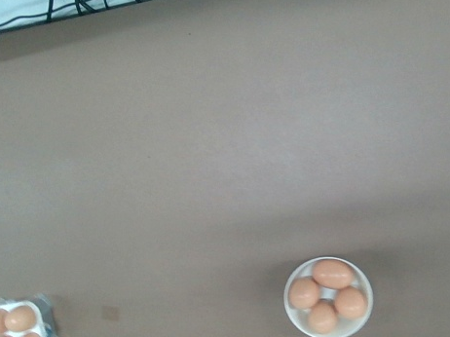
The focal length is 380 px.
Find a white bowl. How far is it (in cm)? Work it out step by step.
Location: (345, 328)
Edges: (283, 298), (372, 298)
Size in the image = 372 - 283 = 89 px
Actual size ~ 12.3 cm
Depth = focal length * actual size / size in the image = 380 * 12.3 / 89 = 52.5 cm
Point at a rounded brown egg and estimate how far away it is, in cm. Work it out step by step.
Location: (350, 302)
Edges: (336, 296), (365, 310)
Size in the image = sqrt((365 - 336)**2 + (310 - 296)**2) = 32 px
Actual size ~ 4.3 cm
Depth = focal length * actual size / size in the image = 380 * 4.3 / 32 = 51.1 cm
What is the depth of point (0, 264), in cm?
62.2
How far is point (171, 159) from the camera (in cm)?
57.1
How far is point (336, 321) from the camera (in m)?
0.527
